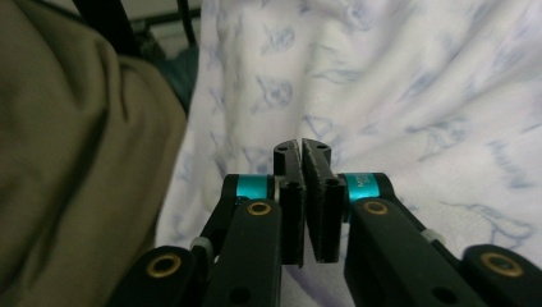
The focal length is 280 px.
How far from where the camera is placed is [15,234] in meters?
0.171

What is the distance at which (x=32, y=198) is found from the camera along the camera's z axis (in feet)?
0.582

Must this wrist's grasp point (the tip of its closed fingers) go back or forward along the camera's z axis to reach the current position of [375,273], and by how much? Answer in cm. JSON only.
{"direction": "back", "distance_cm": 5.6}

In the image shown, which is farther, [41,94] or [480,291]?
[41,94]

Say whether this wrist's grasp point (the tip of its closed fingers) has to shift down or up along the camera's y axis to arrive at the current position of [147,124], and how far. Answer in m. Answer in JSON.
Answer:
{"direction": "up", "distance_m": 0.030}

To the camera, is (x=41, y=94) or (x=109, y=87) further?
(x=109, y=87)

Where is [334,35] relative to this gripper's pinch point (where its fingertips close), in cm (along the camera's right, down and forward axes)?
(3.7, -9.2, 8.8)

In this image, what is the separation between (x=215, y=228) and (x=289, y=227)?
0.022 metres

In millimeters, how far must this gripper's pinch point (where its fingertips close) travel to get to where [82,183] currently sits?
164

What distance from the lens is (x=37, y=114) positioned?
0.641 feet

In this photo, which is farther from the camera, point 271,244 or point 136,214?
point 136,214

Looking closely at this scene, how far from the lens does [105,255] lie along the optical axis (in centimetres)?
19.1

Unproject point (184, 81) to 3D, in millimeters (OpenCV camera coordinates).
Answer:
(-102, -85, 329)

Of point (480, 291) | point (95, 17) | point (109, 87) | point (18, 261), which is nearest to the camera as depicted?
point (480, 291)

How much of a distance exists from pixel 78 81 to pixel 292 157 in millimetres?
216

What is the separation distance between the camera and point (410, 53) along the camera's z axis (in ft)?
0.617

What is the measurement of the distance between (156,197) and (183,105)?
126mm

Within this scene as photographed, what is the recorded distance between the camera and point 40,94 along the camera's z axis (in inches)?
7.94

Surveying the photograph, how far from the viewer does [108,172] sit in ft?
0.660

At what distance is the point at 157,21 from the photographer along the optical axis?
121.7 cm

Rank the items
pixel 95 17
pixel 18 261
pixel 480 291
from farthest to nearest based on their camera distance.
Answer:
1. pixel 95 17
2. pixel 18 261
3. pixel 480 291

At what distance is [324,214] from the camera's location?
0.081 m

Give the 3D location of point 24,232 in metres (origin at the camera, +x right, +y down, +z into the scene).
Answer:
(-0.154, 0.050, 0.173)

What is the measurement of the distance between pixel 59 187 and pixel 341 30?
0.225 meters

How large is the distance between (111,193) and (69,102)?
7.5 centimetres

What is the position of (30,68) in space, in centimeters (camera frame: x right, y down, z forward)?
(-18.1, -6.4, 20.7)

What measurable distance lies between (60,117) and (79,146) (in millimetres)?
26
